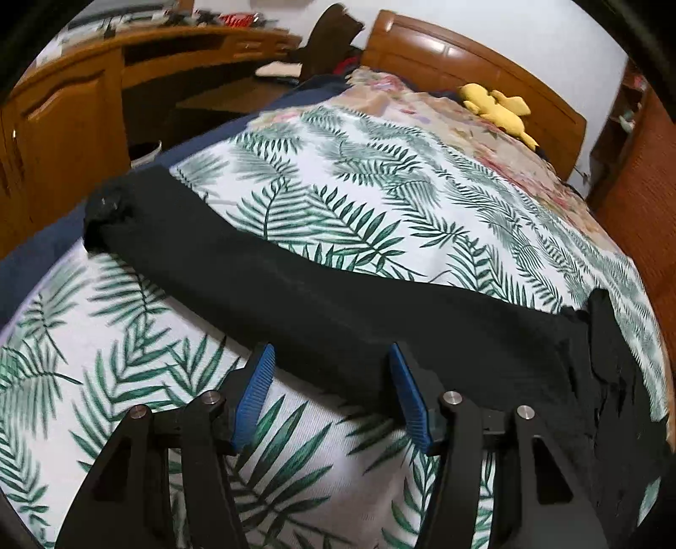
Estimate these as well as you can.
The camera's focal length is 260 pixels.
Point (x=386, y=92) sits 75 centimetres from the camera.
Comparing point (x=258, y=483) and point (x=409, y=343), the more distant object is point (x=409, y=343).
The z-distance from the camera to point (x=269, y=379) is 11 centimetres.
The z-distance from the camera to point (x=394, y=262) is 18 centimetres.
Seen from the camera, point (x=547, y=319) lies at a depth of 14 centimetres.
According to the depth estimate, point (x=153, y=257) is 14 centimetres from the camera.
